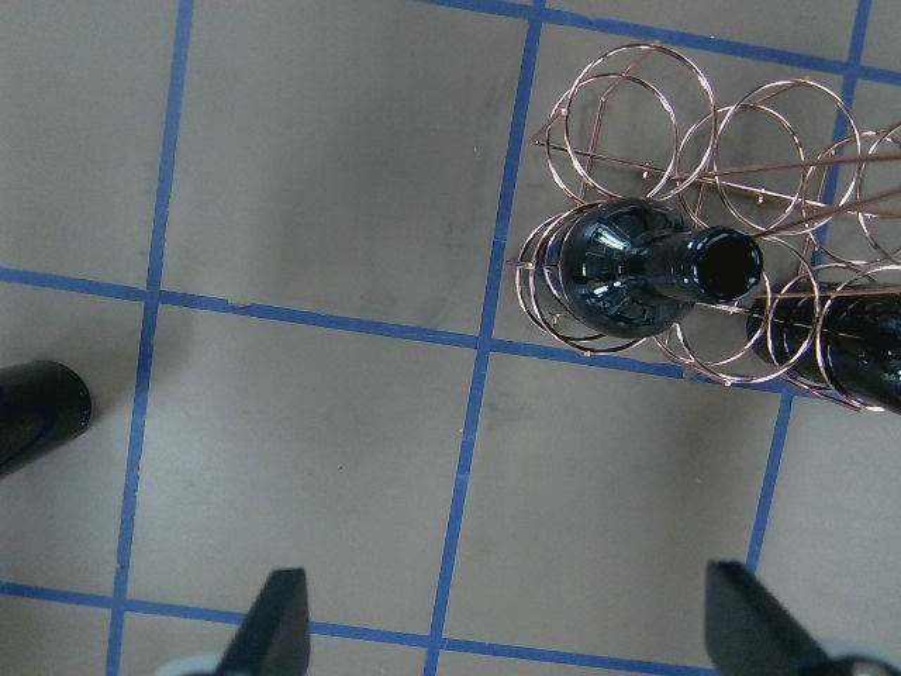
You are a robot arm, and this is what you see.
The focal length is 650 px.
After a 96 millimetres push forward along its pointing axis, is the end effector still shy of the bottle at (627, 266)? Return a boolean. true
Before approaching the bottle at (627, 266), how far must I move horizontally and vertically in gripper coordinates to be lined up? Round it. right 0.07 metres, then up 0.07 metres
